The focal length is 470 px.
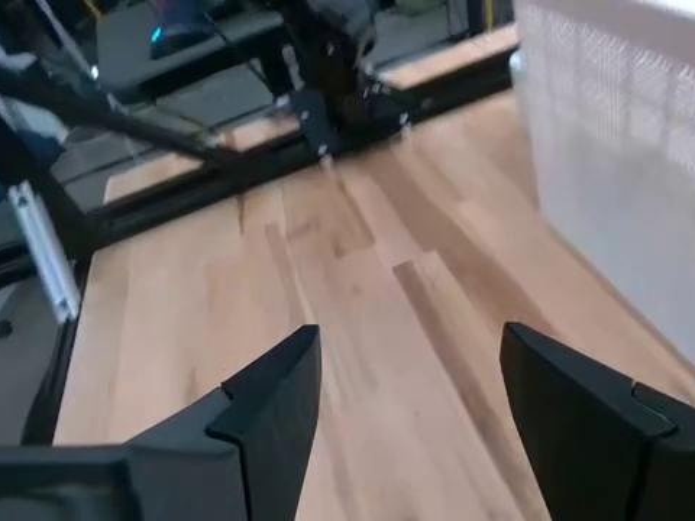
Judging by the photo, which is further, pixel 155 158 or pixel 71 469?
pixel 155 158

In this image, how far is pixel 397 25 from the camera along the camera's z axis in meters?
3.14

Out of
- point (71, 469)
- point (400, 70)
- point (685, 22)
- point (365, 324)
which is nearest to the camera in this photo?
point (71, 469)

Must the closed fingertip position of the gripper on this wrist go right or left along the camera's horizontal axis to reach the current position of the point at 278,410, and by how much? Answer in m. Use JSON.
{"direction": "left", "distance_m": 0.027}

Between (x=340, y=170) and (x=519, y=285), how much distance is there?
0.913ft

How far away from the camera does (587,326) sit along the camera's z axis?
33.0 cm

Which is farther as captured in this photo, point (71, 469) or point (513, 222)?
point (513, 222)

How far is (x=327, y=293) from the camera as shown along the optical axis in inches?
16.88

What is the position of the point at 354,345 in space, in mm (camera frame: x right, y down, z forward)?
(6, 68, 379)

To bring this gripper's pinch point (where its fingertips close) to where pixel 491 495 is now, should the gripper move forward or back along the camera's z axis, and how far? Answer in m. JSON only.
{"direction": "forward", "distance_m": 0.162}

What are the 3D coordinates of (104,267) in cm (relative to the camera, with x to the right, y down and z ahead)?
(-28.2, 0.7, 55.9)

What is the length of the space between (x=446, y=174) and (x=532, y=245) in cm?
14.3

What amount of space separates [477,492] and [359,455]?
0.08m

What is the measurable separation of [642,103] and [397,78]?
51.6 cm

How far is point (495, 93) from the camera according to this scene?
60.0 cm

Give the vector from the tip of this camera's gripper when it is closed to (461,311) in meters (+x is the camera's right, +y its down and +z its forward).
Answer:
(0.075, 0.023, 0.264)

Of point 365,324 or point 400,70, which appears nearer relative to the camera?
point 365,324

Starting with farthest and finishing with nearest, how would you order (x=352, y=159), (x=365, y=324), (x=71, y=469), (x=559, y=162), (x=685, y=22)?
(x=352, y=159)
(x=365, y=324)
(x=559, y=162)
(x=685, y=22)
(x=71, y=469)

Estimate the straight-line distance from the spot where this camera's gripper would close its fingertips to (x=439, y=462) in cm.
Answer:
21.8

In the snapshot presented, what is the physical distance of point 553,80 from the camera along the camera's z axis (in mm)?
294

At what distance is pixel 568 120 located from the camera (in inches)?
11.70

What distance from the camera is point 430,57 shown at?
71.7 centimetres

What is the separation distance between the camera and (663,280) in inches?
10.68

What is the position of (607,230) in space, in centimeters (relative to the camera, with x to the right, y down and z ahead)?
(18.0, -2.1, 31.2)

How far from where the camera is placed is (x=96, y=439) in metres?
0.38

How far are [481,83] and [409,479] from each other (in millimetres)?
503

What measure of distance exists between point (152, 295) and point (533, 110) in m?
0.40
